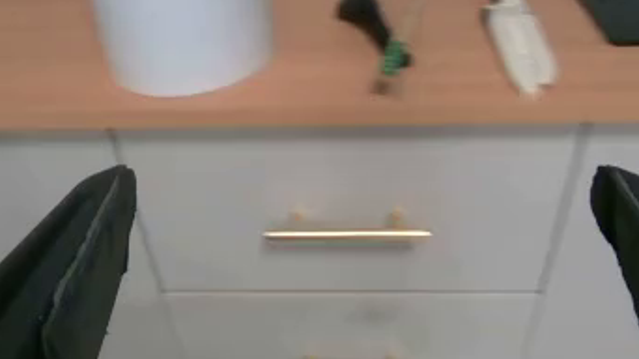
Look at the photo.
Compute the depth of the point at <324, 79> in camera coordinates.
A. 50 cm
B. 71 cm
A.
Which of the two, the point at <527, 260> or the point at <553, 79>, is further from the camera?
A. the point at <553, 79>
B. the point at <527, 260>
B.
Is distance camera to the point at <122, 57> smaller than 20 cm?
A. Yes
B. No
B.
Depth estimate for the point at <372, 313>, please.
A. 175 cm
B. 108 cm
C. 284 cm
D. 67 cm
D.
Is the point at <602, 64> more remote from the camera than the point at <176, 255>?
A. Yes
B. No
B.
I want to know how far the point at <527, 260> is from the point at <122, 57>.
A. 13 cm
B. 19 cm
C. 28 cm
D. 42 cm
D.
